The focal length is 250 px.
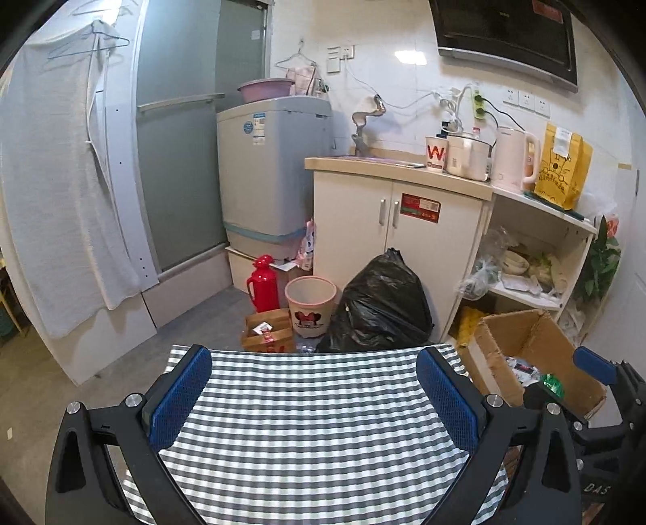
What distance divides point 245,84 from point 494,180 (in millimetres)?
1197

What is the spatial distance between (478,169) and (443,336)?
69.3 cm

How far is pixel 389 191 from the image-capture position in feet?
2.768

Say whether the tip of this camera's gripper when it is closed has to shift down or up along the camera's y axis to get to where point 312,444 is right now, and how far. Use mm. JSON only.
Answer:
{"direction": "down", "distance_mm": 203}

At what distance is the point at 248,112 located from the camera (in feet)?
2.913

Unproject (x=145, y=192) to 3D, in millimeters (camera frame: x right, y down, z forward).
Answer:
(-790, -403, 933)

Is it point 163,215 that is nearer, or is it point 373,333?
point 373,333

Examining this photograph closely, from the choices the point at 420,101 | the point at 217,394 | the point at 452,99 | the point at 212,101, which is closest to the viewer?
the point at 217,394

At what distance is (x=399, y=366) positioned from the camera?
420 mm

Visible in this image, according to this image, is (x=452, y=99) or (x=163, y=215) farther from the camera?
(x=163, y=215)

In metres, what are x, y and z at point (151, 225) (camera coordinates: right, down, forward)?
(-0.797, -0.254, 1.020)

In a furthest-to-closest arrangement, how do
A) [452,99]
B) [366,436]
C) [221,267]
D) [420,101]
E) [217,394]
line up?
[221,267]
[420,101]
[452,99]
[217,394]
[366,436]

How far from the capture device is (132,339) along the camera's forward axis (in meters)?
1.034

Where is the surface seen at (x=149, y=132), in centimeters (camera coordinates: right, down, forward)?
(-76.2, -67.3, 82.2)

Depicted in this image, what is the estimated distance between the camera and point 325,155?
3.820ft

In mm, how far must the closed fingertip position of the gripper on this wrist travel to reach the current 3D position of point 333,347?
872

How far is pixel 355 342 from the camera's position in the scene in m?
0.913

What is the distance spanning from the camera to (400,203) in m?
0.841

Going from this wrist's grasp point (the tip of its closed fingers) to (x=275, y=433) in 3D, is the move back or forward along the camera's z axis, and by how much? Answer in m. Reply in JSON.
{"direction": "forward", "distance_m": 0.180}

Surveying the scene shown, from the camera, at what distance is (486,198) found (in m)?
0.631

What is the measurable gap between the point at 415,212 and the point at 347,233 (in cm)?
31.1

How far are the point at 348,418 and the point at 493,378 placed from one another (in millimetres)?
248

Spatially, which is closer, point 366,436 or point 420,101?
point 366,436

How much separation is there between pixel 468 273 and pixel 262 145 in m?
0.969

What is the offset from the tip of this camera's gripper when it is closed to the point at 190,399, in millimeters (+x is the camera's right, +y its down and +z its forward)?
(-52, 17, -43)

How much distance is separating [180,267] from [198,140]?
688mm

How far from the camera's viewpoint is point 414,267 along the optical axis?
91.4 cm
